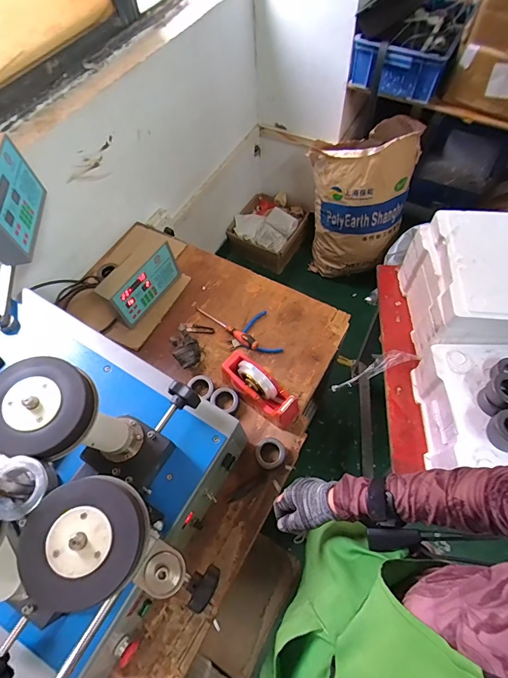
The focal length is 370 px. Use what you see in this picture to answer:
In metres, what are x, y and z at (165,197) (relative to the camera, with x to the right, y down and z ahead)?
(-0.317, -0.507, 1.309)

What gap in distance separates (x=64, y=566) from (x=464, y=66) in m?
1.511

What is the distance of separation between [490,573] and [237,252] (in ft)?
5.528

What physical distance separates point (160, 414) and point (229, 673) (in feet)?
3.308

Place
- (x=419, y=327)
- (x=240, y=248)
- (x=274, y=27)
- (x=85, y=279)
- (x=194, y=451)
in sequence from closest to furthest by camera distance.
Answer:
(x=194, y=451) → (x=419, y=327) → (x=85, y=279) → (x=274, y=27) → (x=240, y=248)

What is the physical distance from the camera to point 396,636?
0.281 meters

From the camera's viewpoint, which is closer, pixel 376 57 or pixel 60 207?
pixel 60 207

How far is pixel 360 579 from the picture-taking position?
1.564 ft

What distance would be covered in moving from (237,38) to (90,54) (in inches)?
22.58

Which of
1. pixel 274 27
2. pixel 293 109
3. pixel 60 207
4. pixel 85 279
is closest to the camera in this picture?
pixel 60 207

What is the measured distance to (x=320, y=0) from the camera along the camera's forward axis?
44.80 inches

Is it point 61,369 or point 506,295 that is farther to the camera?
point 506,295

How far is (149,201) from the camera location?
4.094 feet

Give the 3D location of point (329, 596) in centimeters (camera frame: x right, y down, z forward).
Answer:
(10.1, 34.5, 49.1)

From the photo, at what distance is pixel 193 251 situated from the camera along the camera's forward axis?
1128 millimetres

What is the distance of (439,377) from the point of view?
741mm

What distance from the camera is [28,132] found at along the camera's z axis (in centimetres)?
85.4

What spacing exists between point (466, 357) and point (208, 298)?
0.662 metres

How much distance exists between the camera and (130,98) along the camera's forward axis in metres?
1.001

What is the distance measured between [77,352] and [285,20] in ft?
4.230

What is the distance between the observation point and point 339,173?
135.8 cm

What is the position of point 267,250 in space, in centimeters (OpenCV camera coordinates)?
(6.5, -41.2, 170.3)

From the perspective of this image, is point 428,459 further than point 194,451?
Yes
